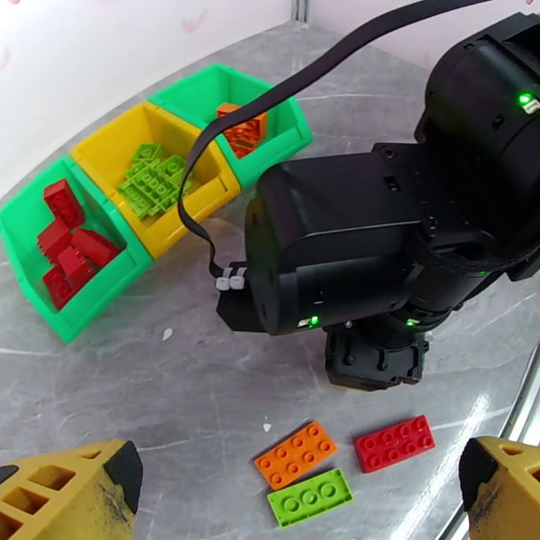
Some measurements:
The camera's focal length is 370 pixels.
Horizontal move in the image needed to bring the red plate at (394,442) to the lime green plate at (312,496): left.
Relative to the orange plate at (296,455), the red plate at (394,442) is on the right in the image.
best vertical move in the frame to get closer to the lime green plate at (312,496): down
